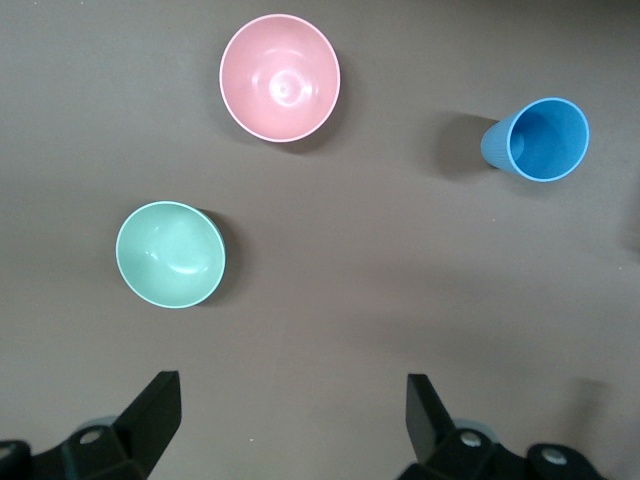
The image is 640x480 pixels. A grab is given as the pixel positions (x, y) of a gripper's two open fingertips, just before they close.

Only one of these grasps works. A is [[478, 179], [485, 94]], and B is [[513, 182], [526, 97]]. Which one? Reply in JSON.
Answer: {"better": "B", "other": "slips"}

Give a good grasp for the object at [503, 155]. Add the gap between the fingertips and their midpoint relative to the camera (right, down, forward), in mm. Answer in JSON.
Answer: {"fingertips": [[513, 182], [526, 97]], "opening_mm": 90, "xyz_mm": [216, -110, 420]}

